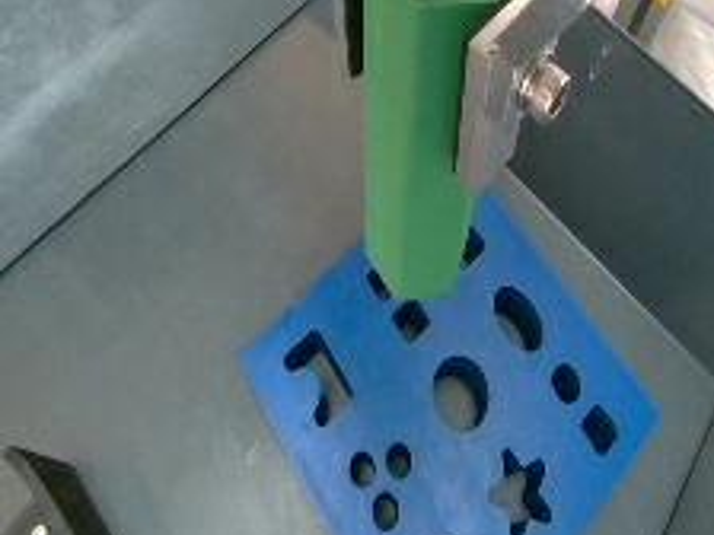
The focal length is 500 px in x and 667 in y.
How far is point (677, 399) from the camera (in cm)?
42.8
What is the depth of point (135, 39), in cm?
47.8
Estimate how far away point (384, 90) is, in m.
0.14
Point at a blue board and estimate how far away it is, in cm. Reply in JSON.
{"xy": [533, 425], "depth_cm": 36.7}
